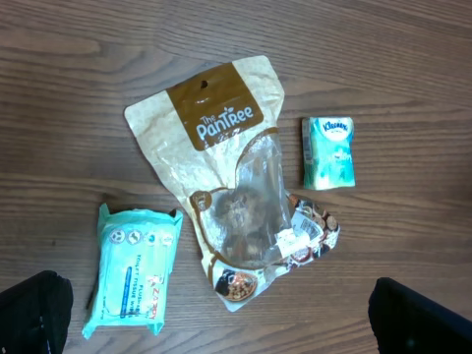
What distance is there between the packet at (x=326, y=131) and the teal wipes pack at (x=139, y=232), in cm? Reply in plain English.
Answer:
A string stretched from the packet at (x=326, y=131) to the teal wipes pack at (x=139, y=232) would measure 20.9 cm.
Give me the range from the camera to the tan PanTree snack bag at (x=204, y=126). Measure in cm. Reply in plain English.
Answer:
The camera is separated from the tan PanTree snack bag at (x=204, y=126) by 28.5 cm.
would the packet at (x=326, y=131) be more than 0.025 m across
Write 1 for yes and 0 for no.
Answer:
1
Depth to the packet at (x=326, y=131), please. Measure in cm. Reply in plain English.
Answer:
From the viewpoint of this photo, the packet at (x=326, y=131) is 32.3 cm away.
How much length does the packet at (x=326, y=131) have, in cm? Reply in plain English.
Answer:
Measured along its longest side, the packet at (x=326, y=131) is about 7.2 cm.
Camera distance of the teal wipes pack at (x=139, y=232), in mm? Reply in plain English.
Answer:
The depth of the teal wipes pack at (x=139, y=232) is 293 mm.
